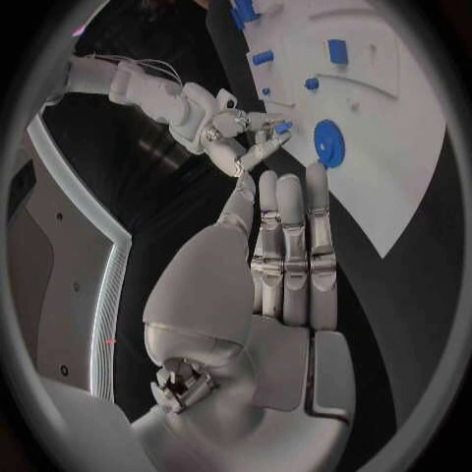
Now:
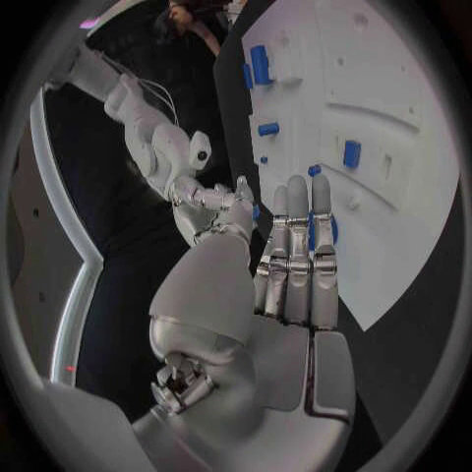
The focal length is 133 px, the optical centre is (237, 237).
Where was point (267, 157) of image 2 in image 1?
[269, 89]
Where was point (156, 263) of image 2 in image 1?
[181, 225]
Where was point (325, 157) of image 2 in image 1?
[319, 67]
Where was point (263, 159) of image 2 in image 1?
[265, 91]
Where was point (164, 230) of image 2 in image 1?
[185, 193]
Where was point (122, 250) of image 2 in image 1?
[147, 223]
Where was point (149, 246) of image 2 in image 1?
[172, 212]
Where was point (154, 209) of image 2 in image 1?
[171, 179]
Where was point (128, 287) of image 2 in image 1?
[157, 254]
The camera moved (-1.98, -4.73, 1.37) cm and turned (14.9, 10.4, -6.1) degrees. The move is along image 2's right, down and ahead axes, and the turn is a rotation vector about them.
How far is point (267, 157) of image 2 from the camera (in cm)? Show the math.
Match in image 1: (269, 89)
Lens distortion: too large to triangulate
Depth by eye: about 27.6 cm
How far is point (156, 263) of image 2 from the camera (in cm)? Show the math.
Match in image 1: (181, 225)
Lens distortion: too large to triangulate
Depth by eye: about 101.7 cm
